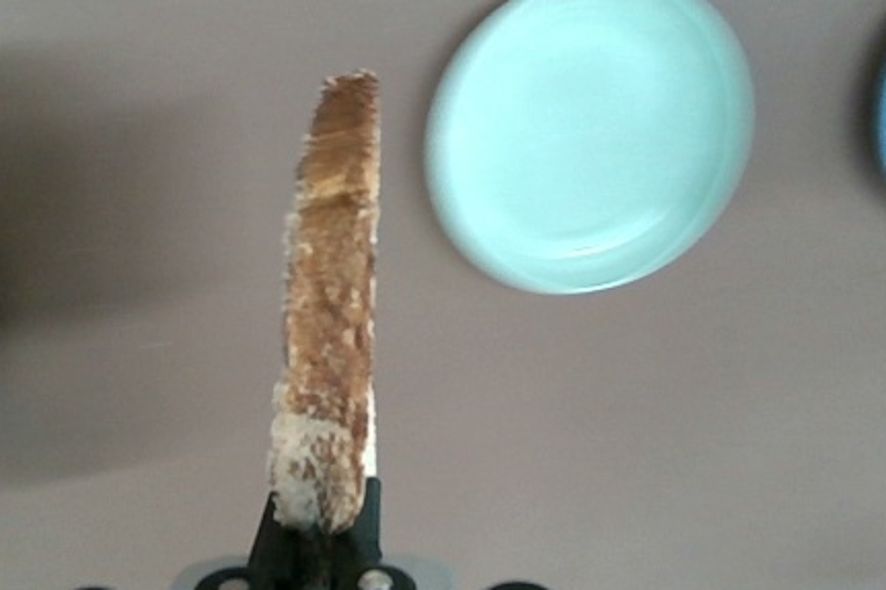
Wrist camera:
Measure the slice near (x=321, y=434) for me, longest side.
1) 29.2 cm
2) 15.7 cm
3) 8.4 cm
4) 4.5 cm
3
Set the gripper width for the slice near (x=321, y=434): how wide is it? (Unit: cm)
1.4 cm
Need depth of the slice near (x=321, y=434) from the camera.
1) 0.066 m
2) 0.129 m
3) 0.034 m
2
